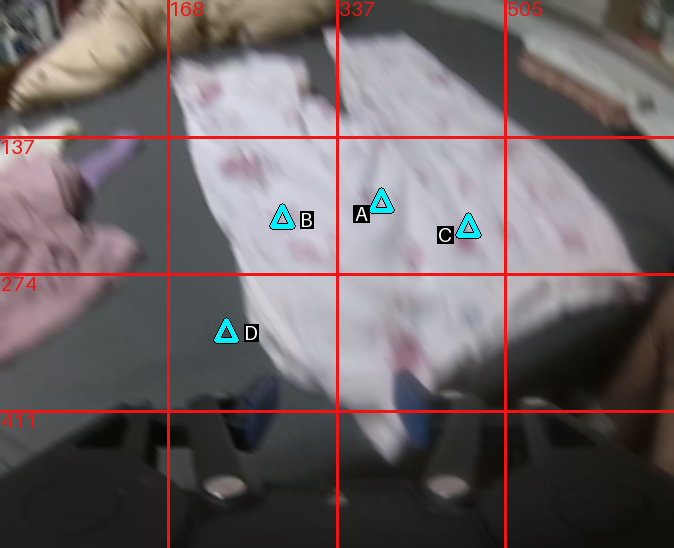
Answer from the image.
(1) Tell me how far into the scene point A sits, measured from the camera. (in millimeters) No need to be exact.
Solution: 366 mm
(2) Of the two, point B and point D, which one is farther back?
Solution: Point B
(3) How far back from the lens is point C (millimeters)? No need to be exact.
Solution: 348 mm
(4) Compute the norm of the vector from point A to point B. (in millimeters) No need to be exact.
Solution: 97 mm
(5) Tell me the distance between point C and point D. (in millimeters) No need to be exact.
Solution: 239 mm
